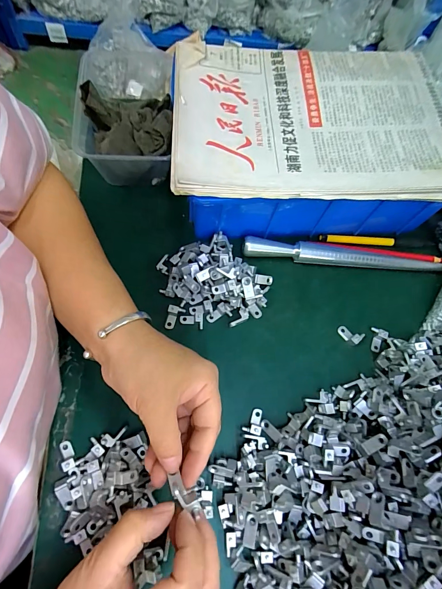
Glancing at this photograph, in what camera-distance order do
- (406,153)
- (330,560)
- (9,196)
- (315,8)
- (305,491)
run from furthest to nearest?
1. (315,8)
2. (406,153)
3. (305,491)
4. (330,560)
5. (9,196)

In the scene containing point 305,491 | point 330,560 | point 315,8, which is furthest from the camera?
point 315,8

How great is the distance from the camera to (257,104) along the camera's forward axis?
0.328 metres

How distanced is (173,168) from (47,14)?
85.91 inches

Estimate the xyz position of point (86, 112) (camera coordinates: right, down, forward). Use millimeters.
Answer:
(-151, -202, 356)

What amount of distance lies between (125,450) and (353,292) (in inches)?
11.02

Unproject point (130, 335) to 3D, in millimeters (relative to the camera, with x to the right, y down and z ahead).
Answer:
(-65, 30, 220)

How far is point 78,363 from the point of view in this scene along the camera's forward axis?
29.5 centimetres

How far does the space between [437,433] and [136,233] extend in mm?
355

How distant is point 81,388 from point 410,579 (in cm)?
28.9

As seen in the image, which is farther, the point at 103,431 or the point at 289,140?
the point at 289,140

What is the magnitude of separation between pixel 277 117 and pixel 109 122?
0.190 meters

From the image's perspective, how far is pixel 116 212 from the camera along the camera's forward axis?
0.385 meters

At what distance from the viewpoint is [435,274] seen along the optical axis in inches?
14.85

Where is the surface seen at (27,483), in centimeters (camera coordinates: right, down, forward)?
(-14.1, 13.8, 21.8)

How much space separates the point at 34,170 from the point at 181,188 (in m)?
0.112

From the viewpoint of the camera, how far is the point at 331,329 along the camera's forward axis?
0.338 meters

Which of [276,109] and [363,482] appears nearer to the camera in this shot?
[363,482]

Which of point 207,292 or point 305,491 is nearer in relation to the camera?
point 305,491

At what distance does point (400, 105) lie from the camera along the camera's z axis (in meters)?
0.330

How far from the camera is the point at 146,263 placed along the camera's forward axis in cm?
36.7

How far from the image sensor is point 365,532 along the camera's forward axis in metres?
0.229

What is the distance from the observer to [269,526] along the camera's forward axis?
9.85 inches
